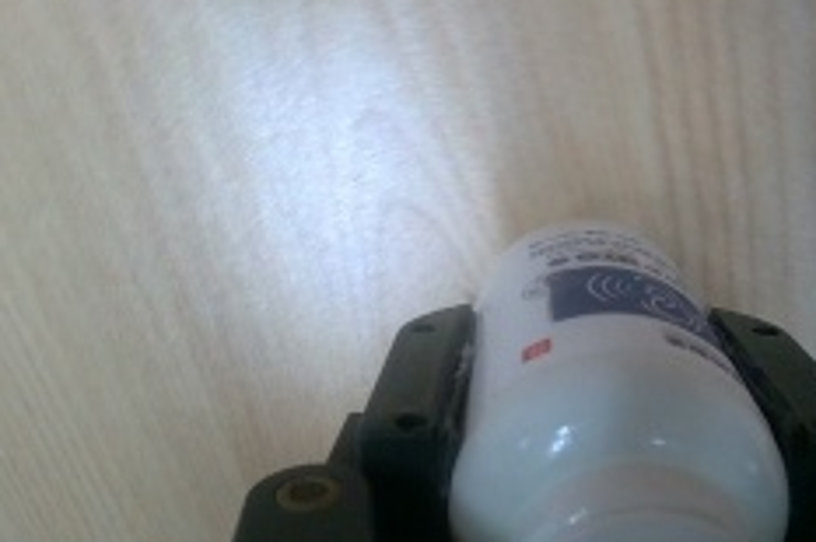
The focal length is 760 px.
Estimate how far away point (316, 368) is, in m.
0.141
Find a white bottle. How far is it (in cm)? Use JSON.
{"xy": [618, 494], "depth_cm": 6.6}
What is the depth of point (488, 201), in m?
0.129
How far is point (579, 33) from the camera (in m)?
0.119
